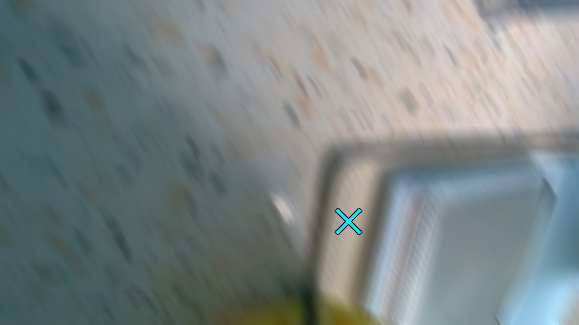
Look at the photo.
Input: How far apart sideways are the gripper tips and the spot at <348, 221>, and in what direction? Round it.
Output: Right by 0.01 meters
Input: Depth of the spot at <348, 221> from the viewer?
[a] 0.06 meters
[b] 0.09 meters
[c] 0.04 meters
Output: b
